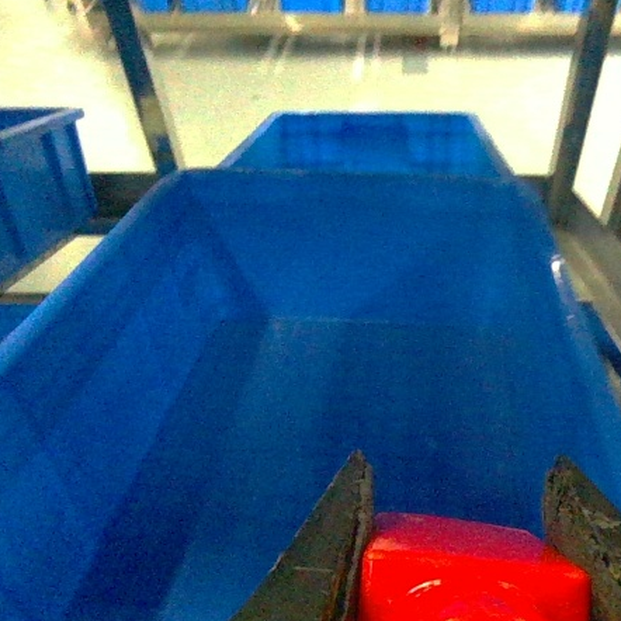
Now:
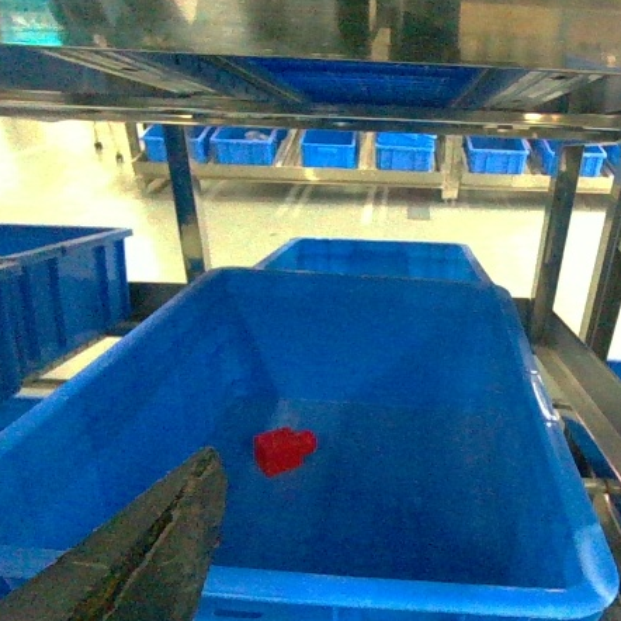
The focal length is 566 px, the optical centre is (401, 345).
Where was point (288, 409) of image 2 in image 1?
[279, 332]
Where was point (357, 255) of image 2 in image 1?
[348, 131]
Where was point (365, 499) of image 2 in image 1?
[373, 442]
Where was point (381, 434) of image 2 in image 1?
[387, 359]
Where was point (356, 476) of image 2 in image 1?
[361, 414]
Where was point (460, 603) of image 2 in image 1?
out of view
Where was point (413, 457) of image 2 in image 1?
[424, 386]
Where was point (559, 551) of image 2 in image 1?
hidden
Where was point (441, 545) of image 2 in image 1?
[460, 496]
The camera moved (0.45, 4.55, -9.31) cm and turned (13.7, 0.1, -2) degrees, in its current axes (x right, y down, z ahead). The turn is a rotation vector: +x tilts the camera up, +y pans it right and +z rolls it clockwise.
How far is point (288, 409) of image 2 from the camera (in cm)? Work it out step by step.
In image 1: (279, 332)
Lens distortion: small
Without the rotation = (279, 332) rotated by (-13.7, -0.1, 2) degrees = (273, 465)
Disparity in y = 465 - 409 = 56 px
Pixels from centre = 465 - 345 = 120 px
Depth = (focal length * move down - pixels from centre * move ahead) / disparity = (566 * 4.55 - 120 * (-9.31)) / 56 = (2575.3 - (-1117.2)) / 56 = 3692.5 / 56 = 65.9 cm
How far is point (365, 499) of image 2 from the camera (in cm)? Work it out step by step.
In image 1: (373, 442)
Lens distortion: small
Without the rotation = (373, 442) rotated by (-13.7, -0.1, 2) degrees = (364, 589)
Disparity in y = 589 - 499 = 90 px
Pixels from centre = 589 - 345 = 244 px
Depth = (focal length * move down - pixels from centre * move ahead) / disparity = (566 * 4.55 - 244 * (-9.31)) / 90 = (2575.3 - (-2271.64)) / 90 = 4846.94 / 90 = 53.9 cm
